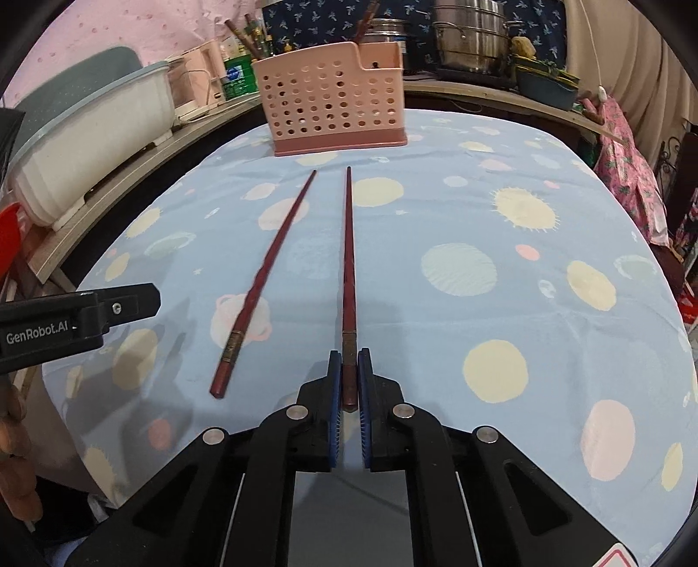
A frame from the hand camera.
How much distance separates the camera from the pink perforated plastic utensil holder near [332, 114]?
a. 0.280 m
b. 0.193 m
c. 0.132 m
a
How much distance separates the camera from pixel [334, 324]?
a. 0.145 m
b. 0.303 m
a
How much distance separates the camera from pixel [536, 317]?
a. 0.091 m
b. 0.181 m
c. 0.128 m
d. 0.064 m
c
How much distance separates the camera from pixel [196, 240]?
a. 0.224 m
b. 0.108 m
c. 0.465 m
a
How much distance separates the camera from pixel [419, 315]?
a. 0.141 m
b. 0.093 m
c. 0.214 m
a
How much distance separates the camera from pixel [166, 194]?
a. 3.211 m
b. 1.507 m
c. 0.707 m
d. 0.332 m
d
